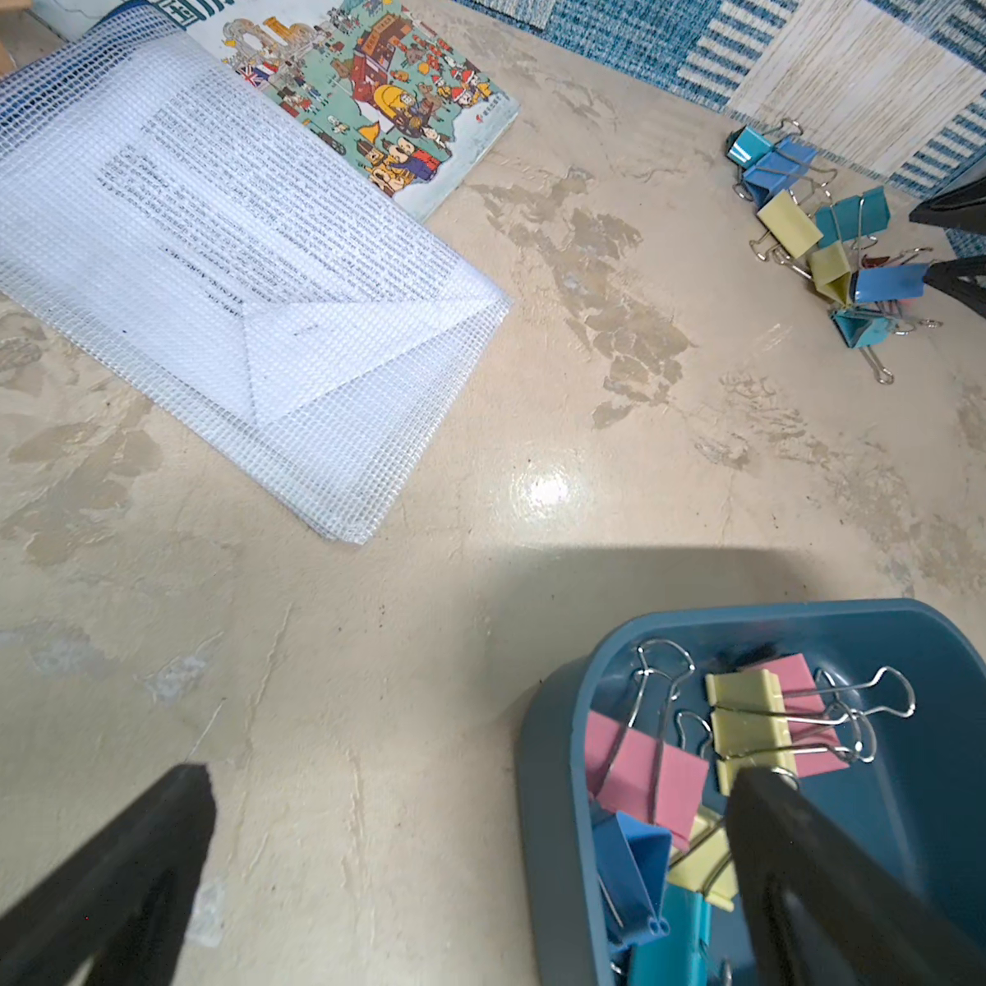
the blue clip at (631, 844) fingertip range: 139 mm
